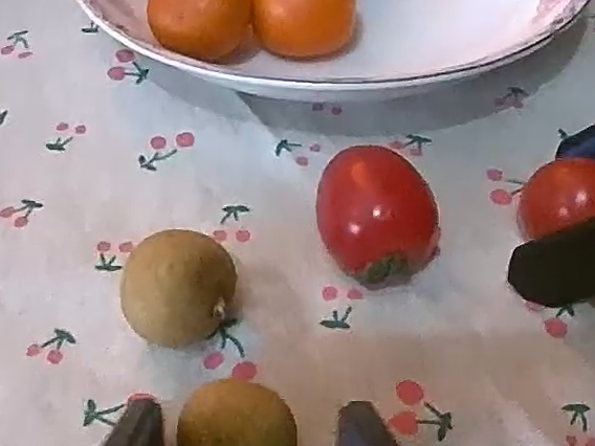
Q: Sweeping across the image from its left edge, which of the larger tomato at 375,210 or the small tomato at 571,194 would the gripper draw level with first?
A: the larger tomato
Q: Answer false or true: the small tomato at 571,194 is to the right of the larger tomato at 375,210.
A: true
Q: If this photo were rotated 180 degrees, would the white flowered plate at 466,35 end up left of centre?
A: yes
